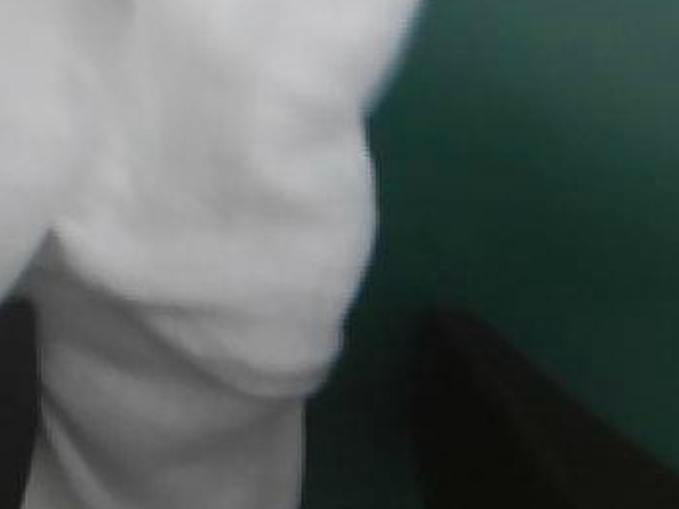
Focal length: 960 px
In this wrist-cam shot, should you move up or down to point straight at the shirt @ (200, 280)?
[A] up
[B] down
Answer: A
